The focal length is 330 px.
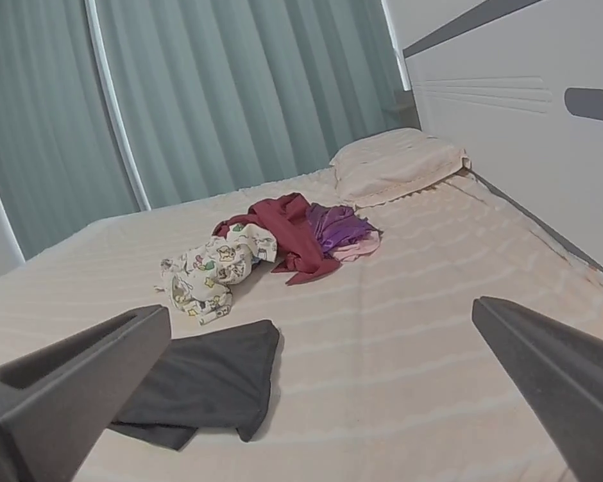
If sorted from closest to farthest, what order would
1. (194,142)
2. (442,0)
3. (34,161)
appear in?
1. (442,0)
2. (194,142)
3. (34,161)

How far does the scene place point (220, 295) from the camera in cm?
70.5

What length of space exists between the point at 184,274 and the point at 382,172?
2.053 feet

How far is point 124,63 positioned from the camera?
1.747m

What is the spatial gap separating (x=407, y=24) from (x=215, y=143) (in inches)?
50.76

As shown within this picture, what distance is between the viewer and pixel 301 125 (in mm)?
1821

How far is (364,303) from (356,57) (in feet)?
5.017

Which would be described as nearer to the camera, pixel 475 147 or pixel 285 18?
pixel 475 147

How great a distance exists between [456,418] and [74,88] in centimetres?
257.7

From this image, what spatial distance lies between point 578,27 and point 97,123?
2.454 meters

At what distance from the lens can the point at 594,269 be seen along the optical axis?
0.410 m

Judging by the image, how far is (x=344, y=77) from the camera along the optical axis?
1.690m

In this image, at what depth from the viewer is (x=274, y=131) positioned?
1849mm

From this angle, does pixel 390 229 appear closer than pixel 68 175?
Yes

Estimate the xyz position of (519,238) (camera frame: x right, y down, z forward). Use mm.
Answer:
(417, 15, 581)

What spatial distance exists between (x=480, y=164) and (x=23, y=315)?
4.623 ft

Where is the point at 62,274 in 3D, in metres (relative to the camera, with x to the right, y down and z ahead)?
(-0.911, 0.178, 1.156)

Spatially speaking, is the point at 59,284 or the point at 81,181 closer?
the point at 59,284

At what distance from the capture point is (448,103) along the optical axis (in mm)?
917

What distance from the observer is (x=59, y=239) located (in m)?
2.396

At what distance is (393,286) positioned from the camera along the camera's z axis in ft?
2.017

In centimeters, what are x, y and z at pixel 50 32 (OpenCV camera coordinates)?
(-182.3, -132.6, 168.6)

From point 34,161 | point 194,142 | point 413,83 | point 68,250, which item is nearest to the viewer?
point 413,83
